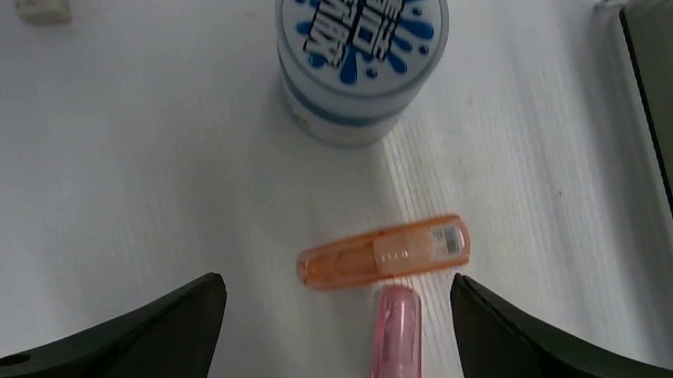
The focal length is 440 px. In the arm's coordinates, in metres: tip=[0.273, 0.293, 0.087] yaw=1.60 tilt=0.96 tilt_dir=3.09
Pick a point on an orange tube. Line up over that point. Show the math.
Orange tube: pixel (383, 253)
Going straight down, the gripper lands at: (327, 279)
Error right in the image ≈ 0.026 m
Error up in the image ≈ 0.013 m
Image right, in the arm's axes = (cos(yaw), sin(yaw)) = (cos(1.60), sin(1.60)) = (-0.029, 1.000)
Image up, in the arm's axes = (-sin(yaw), cos(yaw)) = (-1.000, -0.029)
Move = error right × image right + error up × image up = 0.026 × (-0.029, 1.000) + 0.013 × (-1.000, -0.029) = (-0.014, 0.026) m
New position = tip + move = (0.273, 0.293) + (-0.014, 0.026) = (0.259, 0.319) m
Length of the move = √((-0.014)² + 0.026²) = 0.030 m
Lined up before moving (within 0.02 m)? 0.030 ≥ 0.02, so no
